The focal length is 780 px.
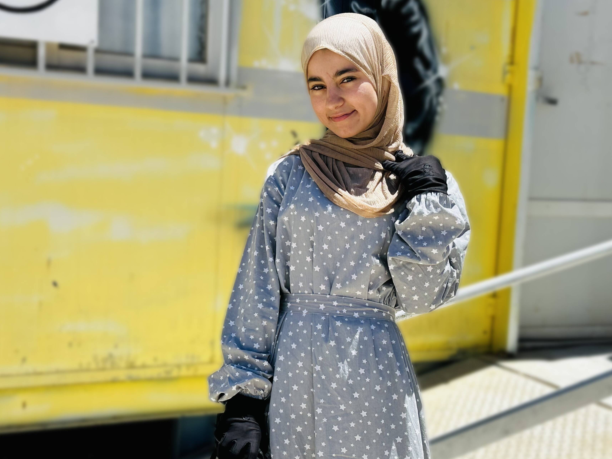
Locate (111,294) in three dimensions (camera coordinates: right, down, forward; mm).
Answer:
(-883, 298, 3539)

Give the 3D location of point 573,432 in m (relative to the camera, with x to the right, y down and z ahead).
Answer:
(1.20, 0.91, 3.45)

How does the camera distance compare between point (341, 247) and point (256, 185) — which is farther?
point (256, 185)

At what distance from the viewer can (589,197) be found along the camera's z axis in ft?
15.7

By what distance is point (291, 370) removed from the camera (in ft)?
5.35

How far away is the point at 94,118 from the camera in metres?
3.45

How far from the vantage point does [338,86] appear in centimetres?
165

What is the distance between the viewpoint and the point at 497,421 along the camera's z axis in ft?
9.53

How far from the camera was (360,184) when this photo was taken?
166 centimetres

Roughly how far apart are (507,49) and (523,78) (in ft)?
0.63

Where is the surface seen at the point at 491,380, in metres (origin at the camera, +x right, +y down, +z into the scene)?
(0.99, 0.81, 4.13)

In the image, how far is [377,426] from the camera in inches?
63.2

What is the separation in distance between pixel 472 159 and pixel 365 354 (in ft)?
9.74

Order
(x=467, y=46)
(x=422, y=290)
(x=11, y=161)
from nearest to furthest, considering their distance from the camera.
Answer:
(x=422, y=290) → (x=11, y=161) → (x=467, y=46)

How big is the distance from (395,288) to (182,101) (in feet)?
7.21

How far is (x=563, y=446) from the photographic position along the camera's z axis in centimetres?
333

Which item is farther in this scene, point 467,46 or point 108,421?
point 467,46

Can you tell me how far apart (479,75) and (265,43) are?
4.32ft

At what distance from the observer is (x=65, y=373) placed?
3481 millimetres

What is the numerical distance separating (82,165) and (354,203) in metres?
2.16

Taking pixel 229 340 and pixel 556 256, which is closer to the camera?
pixel 229 340

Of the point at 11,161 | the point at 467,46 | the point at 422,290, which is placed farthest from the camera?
the point at 467,46

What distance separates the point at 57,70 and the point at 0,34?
0.27 m
